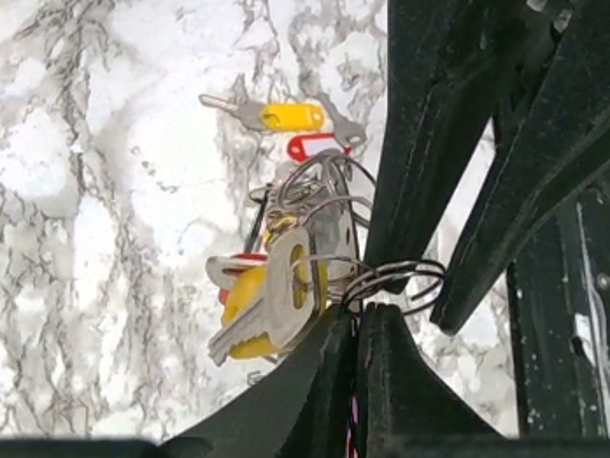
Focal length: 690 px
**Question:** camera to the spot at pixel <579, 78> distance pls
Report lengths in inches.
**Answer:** Maybe 3.9 inches.

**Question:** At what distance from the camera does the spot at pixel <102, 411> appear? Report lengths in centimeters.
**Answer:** I'd estimate 41.7 centimeters.

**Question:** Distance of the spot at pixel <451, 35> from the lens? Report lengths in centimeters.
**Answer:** The depth is 10.6 centimeters.

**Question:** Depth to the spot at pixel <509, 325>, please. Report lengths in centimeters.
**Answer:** Estimated at 48.9 centimeters.

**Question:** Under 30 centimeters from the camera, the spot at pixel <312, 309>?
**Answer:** yes

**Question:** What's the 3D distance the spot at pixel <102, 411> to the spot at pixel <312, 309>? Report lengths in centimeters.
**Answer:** It's about 30.9 centimeters.

